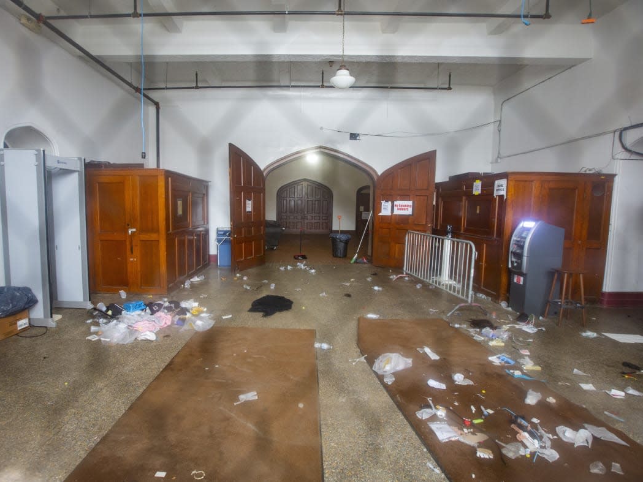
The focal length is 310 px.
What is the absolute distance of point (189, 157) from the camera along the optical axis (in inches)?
274

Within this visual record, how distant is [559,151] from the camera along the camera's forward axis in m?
5.38

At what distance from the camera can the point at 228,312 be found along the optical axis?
13.1ft

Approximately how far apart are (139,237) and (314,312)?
2.86 meters

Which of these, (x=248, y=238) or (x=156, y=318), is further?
(x=248, y=238)

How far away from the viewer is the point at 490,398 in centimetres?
231

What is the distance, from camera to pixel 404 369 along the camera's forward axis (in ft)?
8.81

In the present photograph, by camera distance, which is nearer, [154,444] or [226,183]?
[154,444]

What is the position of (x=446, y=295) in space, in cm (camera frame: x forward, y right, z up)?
(505, 198, -87)

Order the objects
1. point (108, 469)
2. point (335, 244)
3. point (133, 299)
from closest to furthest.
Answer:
point (108, 469) → point (133, 299) → point (335, 244)

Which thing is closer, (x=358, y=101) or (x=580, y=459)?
(x=580, y=459)

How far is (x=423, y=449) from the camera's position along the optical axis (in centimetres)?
179

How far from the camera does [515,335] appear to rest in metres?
3.53

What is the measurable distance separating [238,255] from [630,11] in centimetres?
700

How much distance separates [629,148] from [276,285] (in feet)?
18.0

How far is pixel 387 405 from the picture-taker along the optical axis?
2183mm

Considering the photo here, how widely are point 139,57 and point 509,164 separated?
7.24m

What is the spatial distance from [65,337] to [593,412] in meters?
4.56

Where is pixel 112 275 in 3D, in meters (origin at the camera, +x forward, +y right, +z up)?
(4.61, -3.20, -0.52)

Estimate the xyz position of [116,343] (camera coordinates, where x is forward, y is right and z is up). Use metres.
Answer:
(2.99, -2.04, -1.02)

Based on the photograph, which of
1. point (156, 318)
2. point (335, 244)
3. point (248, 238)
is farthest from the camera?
point (335, 244)

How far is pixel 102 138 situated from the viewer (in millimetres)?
5309

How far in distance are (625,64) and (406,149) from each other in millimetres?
3635
